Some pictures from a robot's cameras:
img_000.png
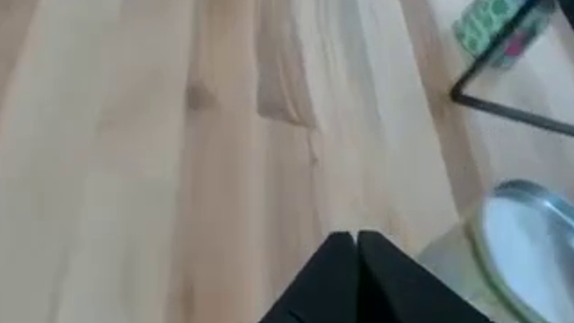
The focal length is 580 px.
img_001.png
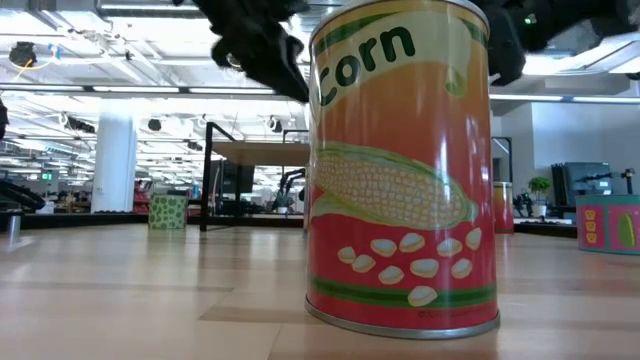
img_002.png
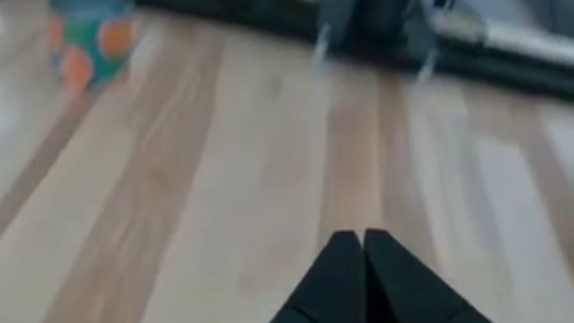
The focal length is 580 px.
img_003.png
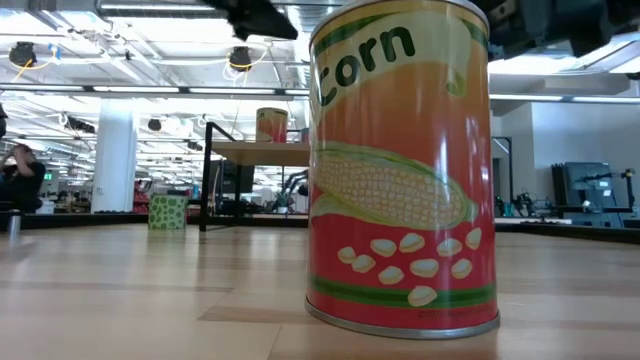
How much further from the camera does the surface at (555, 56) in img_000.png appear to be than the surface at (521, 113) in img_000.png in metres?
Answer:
0.089
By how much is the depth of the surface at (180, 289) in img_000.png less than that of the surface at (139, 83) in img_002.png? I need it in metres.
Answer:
0.220
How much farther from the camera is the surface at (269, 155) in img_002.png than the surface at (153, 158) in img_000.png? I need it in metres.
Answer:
0.139
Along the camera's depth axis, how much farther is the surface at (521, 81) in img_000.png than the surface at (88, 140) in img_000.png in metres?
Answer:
0.204
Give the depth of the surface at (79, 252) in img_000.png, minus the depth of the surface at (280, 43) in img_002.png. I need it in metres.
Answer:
-0.332
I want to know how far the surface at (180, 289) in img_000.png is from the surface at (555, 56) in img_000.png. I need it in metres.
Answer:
0.443
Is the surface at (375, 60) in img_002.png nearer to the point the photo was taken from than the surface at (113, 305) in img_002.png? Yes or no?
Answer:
No.
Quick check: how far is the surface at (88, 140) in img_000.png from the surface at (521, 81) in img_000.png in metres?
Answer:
0.363
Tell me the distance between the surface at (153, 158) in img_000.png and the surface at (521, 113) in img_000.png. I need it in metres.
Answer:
0.300
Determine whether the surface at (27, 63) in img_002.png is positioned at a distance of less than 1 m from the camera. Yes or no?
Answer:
Yes.
